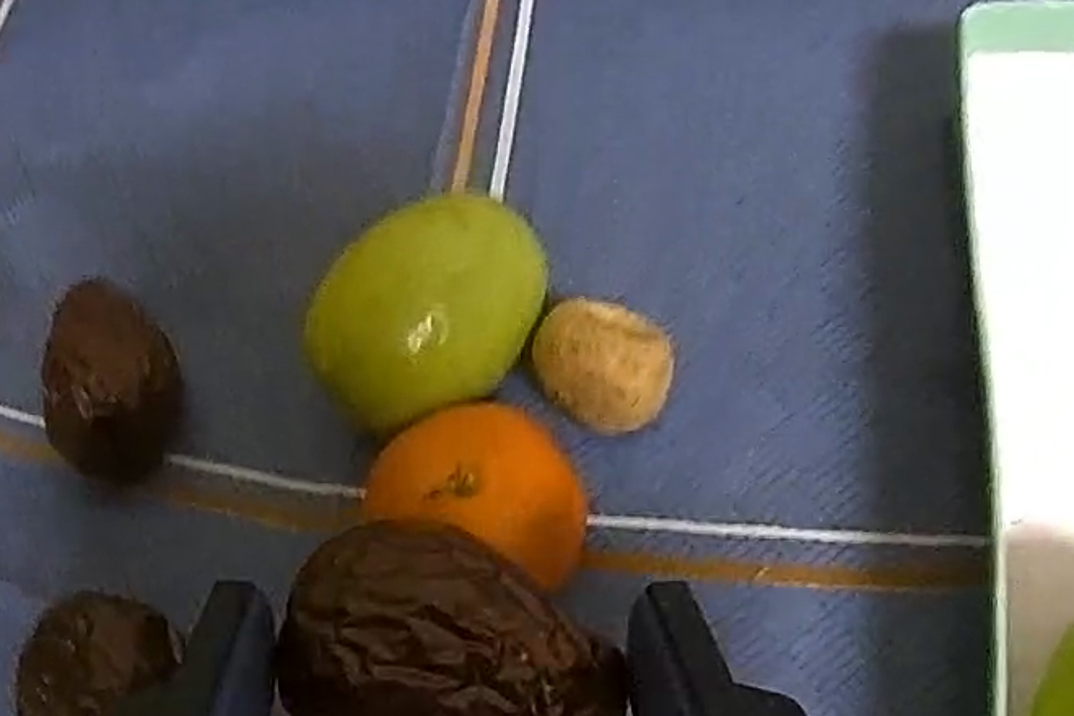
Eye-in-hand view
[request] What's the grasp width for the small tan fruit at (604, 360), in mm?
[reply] 26 millimetres
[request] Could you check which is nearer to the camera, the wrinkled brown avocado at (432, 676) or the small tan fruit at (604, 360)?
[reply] The wrinkled brown avocado
